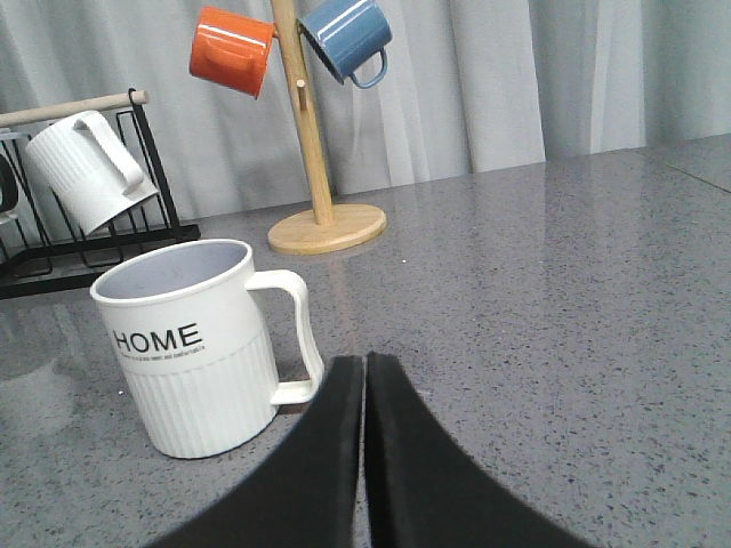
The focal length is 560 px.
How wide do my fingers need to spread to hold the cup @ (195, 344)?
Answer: 10.0 centimetres
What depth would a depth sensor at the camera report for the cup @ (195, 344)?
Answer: 27.4 centimetres
